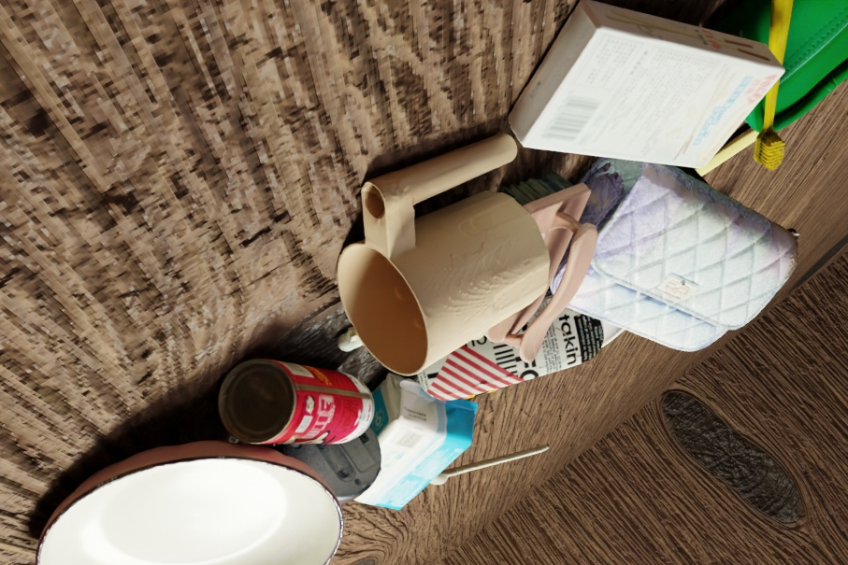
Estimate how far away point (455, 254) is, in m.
0.468
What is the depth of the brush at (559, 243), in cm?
61.7
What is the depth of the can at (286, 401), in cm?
58.8
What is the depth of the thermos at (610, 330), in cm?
76.5
